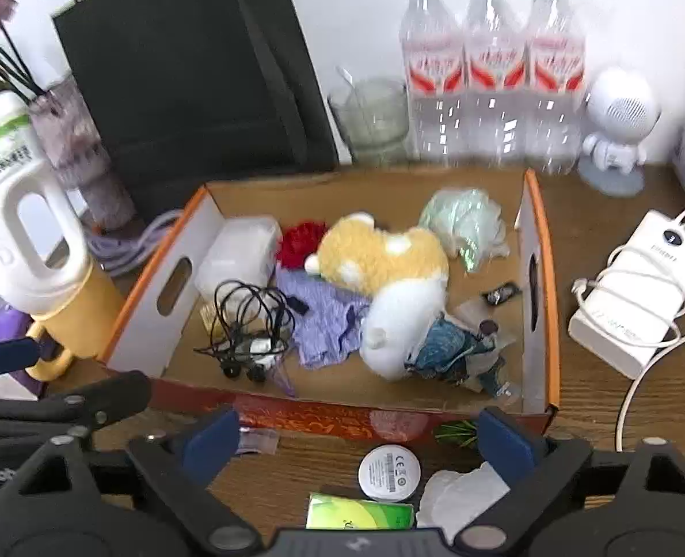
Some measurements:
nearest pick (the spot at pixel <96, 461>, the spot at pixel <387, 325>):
The spot at pixel <96, 461>.
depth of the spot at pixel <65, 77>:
425 millimeters.
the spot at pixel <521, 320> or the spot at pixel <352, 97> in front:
The spot at pixel <521, 320>.
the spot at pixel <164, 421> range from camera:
329 millimeters.
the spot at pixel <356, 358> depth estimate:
325 millimeters.
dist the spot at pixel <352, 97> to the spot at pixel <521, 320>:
301 millimeters.
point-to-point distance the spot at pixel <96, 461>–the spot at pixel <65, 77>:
556 millimeters.
